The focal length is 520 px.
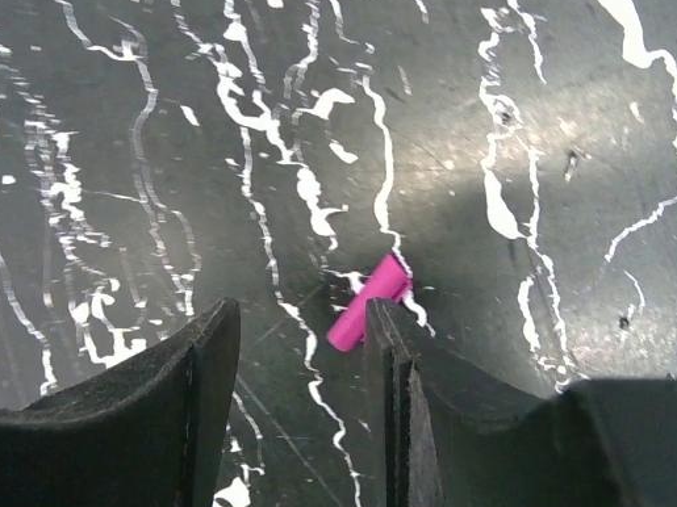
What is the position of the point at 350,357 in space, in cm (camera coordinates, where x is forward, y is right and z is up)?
(21.4, 0.5, -4.3)

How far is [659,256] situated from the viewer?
18.3 centimetres

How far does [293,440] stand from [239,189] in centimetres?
11.0

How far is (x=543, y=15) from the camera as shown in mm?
183

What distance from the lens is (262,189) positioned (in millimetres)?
215

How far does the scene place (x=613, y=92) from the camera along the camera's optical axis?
18.1 cm

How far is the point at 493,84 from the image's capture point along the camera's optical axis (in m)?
0.190

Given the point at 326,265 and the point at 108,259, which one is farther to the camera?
the point at 108,259

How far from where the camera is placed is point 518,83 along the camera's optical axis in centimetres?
18.8

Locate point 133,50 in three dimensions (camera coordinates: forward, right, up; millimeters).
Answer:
(222, -90, 89)

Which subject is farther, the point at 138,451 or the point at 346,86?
the point at 346,86

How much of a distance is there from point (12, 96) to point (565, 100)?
0.243m

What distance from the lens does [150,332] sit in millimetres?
235

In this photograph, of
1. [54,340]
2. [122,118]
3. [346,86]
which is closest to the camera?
[346,86]

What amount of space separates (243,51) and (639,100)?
150mm

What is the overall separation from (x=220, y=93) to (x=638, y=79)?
0.518 ft

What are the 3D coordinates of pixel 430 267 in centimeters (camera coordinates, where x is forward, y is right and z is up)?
(20.2, 3.6, -0.5)

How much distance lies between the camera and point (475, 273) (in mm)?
198

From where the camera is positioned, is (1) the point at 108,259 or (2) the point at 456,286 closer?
(2) the point at 456,286

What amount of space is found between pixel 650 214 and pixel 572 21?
0.241 feet

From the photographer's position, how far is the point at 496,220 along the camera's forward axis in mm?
195

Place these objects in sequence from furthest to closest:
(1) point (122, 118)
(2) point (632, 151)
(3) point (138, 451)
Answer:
(1) point (122, 118) → (2) point (632, 151) → (3) point (138, 451)

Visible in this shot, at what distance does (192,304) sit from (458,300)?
11.4 centimetres
